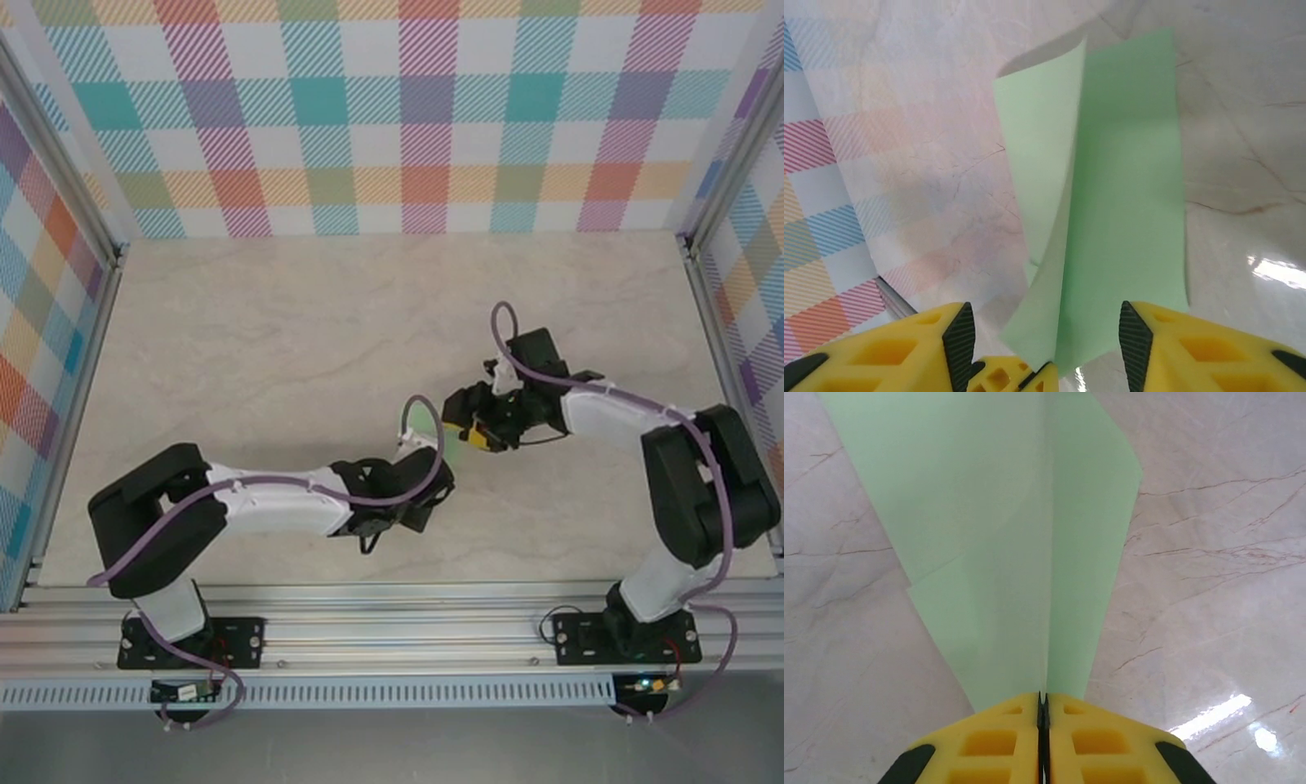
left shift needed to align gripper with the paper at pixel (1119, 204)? No.
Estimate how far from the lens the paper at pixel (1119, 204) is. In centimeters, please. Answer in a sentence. The paper at pixel (1119, 204) is at a depth of 13.6 centimeters.
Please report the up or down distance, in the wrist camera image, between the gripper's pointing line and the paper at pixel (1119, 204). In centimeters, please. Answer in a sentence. From the hand camera's perspective, the paper at pixel (1119, 204) is offset from the gripper centerline by 1.0 centimeters up.
